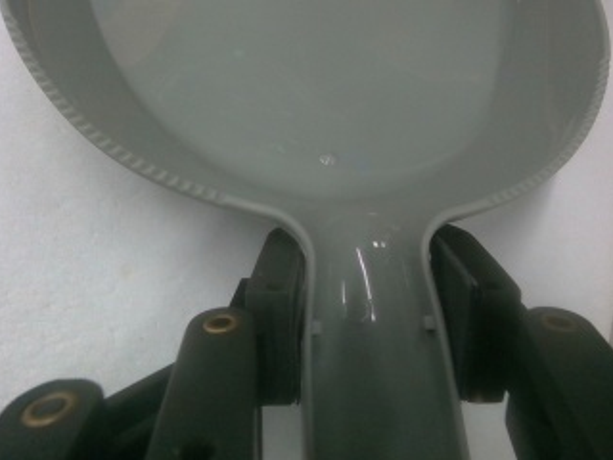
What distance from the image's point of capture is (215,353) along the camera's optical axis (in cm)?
6.2

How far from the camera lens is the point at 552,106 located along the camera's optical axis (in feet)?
0.408

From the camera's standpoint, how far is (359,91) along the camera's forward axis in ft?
0.423

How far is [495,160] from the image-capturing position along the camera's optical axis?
113 millimetres

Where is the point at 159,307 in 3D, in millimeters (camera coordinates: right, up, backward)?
(-39, -21, -112)

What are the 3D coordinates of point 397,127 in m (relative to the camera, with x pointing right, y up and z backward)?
(0.027, 0.031, -0.124)

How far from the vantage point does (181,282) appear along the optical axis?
11.5 cm

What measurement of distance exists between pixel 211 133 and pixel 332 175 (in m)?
0.035

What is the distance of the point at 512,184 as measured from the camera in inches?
3.95

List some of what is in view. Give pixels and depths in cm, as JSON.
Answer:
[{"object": "dustpan", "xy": [322, 106], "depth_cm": 12.4}]

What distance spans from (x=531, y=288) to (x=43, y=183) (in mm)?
148

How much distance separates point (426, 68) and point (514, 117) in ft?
0.110

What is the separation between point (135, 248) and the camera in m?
0.117

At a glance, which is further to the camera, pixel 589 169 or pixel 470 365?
pixel 589 169

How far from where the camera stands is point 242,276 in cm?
11.8

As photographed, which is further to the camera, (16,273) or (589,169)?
(589,169)

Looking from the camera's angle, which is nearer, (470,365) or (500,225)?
(470,365)

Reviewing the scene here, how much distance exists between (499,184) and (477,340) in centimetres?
4.7
